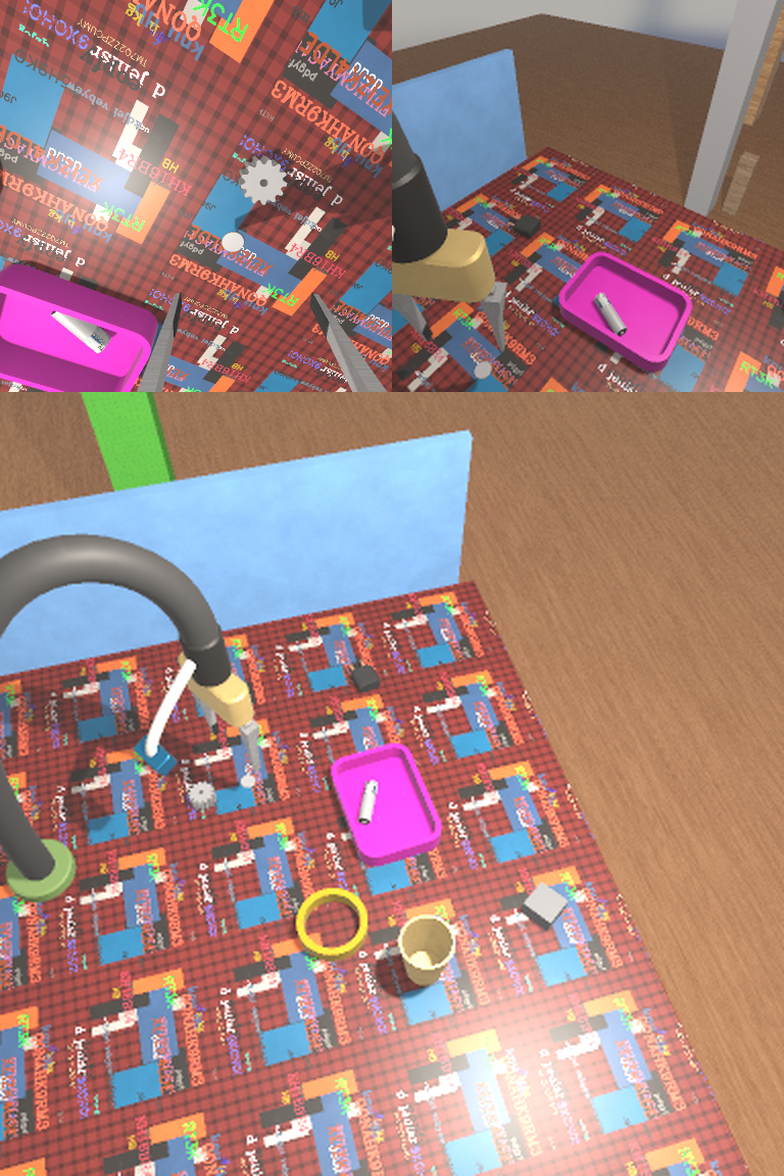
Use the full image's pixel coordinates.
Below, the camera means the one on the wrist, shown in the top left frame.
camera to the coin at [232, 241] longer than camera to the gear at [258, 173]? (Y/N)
Y.
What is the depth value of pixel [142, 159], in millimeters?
206 millimeters.
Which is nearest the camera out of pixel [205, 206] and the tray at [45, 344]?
Pixel [205, 206].
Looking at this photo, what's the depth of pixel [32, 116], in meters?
0.204 meters.
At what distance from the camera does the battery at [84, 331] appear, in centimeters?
25.1 centimeters.
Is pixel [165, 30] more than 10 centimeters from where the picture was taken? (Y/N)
Y.
